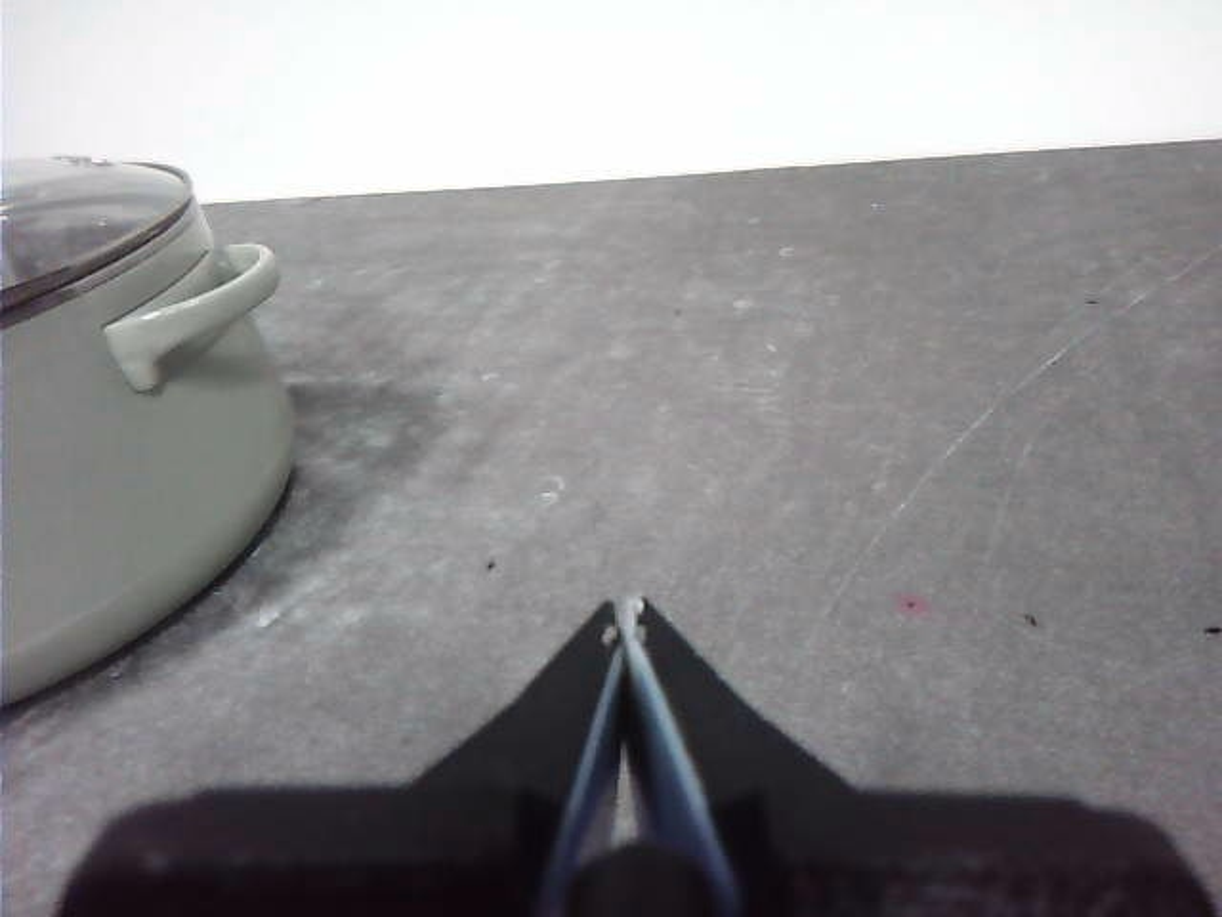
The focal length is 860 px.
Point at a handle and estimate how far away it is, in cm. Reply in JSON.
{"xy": [142, 335], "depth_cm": 27.7}
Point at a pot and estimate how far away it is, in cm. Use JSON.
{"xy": [146, 402], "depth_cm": 29.1}
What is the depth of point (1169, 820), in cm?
22.1
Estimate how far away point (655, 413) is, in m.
0.425
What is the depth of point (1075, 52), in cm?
64.7
